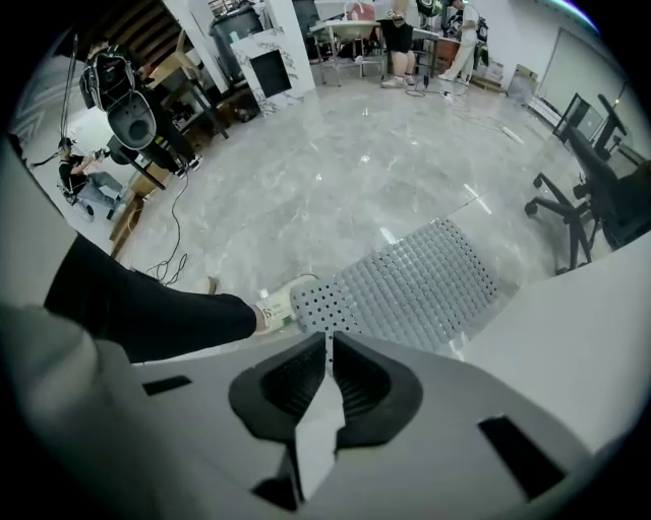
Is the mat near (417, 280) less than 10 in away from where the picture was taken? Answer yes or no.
No.
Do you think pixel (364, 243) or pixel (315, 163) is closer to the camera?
Pixel (364, 243).
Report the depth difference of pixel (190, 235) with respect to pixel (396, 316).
11.4 in.
